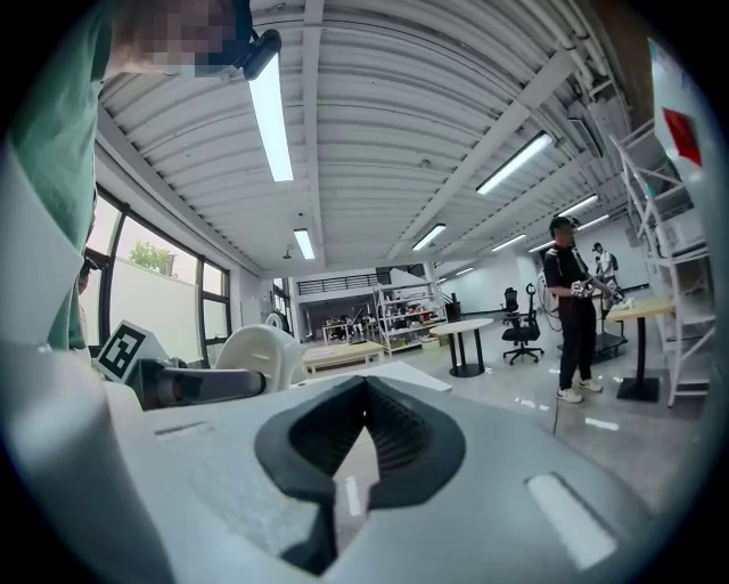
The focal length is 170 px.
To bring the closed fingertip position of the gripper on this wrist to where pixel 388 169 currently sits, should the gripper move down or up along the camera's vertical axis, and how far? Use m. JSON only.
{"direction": "up", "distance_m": 1.612}

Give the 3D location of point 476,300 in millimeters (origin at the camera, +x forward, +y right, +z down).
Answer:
(5066, 3567, 280)

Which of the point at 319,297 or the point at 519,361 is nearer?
the point at 519,361

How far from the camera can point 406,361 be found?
11.826 ft

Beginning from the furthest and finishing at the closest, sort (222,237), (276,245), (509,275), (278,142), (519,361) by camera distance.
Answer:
(509,275) > (276,245) > (222,237) > (519,361) > (278,142)

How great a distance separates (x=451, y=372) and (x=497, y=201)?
337.3 centimetres

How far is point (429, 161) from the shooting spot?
1.806 meters

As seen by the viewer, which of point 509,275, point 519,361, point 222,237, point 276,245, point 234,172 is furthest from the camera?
point 509,275

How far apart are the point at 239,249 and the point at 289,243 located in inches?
43.42

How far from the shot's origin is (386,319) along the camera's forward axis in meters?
4.374

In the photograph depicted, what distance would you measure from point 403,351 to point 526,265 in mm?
4967

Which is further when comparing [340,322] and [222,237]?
[340,322]

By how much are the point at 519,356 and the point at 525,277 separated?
3.982 meters

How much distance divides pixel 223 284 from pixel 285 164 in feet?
10.271

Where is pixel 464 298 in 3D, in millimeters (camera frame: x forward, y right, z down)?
(5244, 3193, 208)

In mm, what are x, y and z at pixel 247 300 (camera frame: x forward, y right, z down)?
(3176, -2518, 180)

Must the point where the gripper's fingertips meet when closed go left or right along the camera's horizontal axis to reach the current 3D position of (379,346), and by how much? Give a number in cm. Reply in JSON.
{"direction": "right", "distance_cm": 15.3}

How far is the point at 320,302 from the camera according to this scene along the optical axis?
17.461ft

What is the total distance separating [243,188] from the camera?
5.497ft

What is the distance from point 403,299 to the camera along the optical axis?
4518mm

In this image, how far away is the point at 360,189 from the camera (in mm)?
2233

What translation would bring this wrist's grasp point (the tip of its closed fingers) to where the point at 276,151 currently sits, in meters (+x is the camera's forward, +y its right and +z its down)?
(0.958, -0.736, -1.198)

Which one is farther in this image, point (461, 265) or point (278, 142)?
point (461, 265)

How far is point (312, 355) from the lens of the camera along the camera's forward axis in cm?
198.1

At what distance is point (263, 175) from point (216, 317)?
9.117 ft

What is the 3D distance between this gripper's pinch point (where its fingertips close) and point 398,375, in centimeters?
96.5

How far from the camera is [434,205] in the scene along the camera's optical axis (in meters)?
2.615
